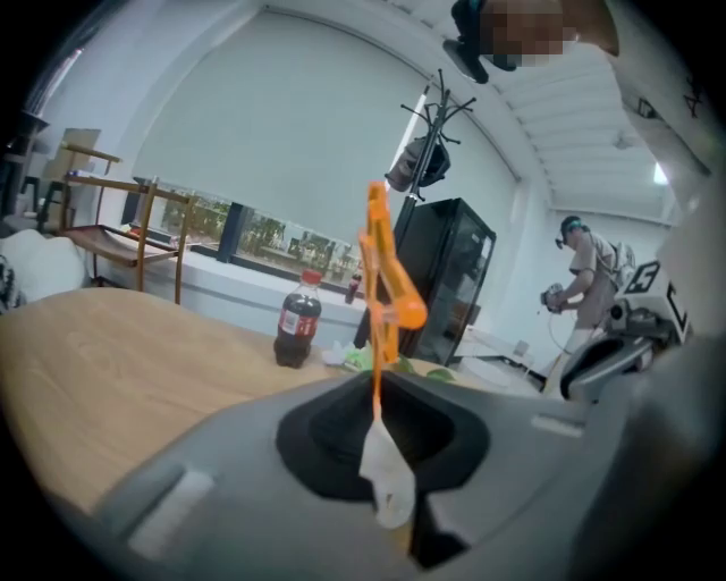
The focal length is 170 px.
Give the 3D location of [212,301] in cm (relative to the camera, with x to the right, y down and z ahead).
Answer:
(-78.7, 7.1, 68.6)

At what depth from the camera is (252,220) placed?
935mm

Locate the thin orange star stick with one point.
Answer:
(378, 297)

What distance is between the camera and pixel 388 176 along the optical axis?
0.669 meters

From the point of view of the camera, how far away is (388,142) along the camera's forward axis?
101.7 centimetres

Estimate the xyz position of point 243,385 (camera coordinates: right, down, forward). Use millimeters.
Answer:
(-167, 131, 179)

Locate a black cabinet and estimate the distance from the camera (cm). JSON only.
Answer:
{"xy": [447, 268], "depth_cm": 66.7}

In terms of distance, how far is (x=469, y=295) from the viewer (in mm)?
794

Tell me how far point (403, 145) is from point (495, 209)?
135.7cm

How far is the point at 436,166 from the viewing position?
623mm

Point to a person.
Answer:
[584, 283]

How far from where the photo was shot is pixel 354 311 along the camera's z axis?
1.007 m

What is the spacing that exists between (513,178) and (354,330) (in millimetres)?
2798

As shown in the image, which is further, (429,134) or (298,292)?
(429,134)

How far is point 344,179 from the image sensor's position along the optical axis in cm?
99.0

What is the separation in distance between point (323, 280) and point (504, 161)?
2608 mm

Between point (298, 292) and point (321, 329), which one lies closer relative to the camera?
point (298, 292)

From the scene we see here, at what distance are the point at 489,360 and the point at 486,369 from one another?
1.299m

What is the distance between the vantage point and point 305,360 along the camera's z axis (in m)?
0.285

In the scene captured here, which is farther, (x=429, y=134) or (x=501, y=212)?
(x=501, y=212)
